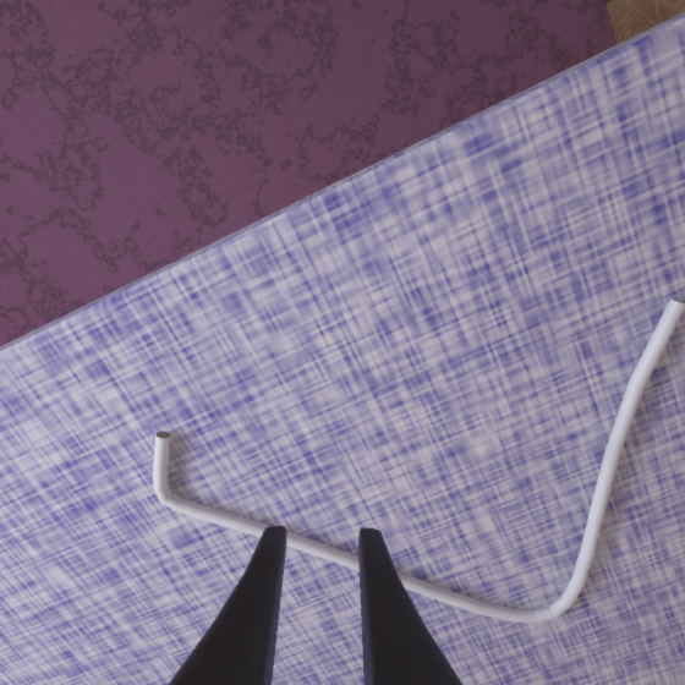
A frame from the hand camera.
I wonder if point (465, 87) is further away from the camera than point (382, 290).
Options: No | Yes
Yes
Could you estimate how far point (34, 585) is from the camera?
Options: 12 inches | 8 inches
12 inches
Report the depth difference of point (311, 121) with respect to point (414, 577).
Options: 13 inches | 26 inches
26 inches
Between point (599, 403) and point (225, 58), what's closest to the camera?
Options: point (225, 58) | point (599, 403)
point (599, 403)
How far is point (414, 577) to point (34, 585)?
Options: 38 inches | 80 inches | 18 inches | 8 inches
8 inches
